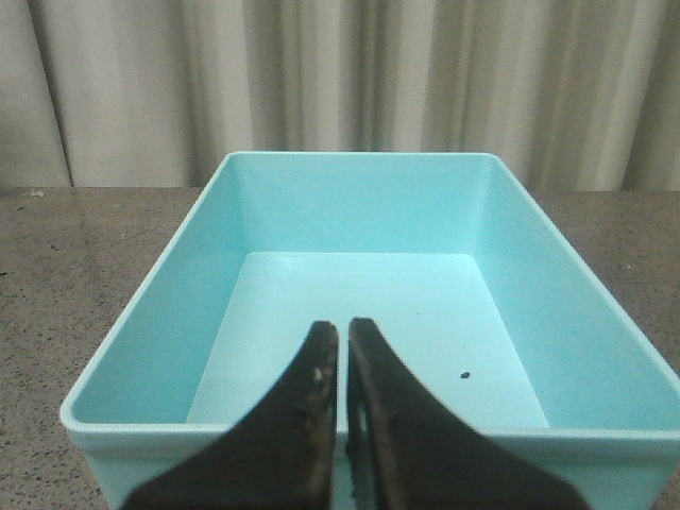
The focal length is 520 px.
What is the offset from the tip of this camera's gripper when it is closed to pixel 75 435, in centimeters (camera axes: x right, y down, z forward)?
(-9.5, 3.9, 7.3)

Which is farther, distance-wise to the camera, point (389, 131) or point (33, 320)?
point (389, 131)

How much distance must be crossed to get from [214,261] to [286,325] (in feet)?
0.237

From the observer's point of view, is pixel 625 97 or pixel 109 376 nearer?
pixel 109 376

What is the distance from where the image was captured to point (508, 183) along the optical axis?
1.347 feet

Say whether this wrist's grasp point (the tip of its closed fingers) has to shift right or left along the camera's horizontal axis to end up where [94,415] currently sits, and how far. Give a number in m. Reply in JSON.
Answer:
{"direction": "left", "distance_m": 0.099}

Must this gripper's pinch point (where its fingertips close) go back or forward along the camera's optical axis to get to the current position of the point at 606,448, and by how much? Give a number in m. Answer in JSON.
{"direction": "forward", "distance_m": 0.073}

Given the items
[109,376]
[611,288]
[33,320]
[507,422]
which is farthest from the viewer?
[611,288]

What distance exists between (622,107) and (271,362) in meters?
0.526

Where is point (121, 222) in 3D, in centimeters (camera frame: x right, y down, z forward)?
(-23.5, -1.2, 56.5)

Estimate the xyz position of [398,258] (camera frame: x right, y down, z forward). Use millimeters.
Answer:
(54, 23, 489)

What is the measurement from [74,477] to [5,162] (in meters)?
0.492

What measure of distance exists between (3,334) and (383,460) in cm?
43.3

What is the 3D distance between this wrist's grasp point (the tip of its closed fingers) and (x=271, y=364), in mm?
253

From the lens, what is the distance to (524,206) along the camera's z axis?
0.372 metres

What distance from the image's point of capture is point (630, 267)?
499 mm

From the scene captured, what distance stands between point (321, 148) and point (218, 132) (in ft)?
0.419

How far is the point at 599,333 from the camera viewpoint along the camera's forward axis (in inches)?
10.23

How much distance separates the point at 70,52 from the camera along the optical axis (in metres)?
0.587

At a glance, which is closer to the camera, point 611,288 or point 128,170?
point 611,288

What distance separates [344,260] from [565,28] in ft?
1.294

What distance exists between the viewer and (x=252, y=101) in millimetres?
608

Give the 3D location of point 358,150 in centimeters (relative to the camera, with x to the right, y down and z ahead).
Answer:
(2.3, -10.7, 66.8)

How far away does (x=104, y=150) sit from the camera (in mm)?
638

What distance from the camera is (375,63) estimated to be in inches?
24.99

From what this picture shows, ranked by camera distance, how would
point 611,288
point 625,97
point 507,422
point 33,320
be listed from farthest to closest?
1. point 625,97
2. point 611,288
3. point 33,320
4. point 507,422

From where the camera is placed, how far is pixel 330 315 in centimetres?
41.0
